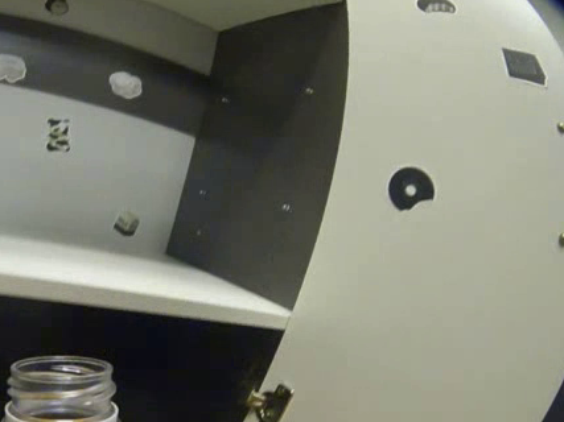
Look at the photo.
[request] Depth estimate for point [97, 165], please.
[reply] Approx. 48.2 cm
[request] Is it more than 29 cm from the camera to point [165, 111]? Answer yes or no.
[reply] Yes
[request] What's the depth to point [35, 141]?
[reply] Approx. 42.8 cm
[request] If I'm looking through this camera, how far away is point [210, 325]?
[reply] Approx. 42.4 cm
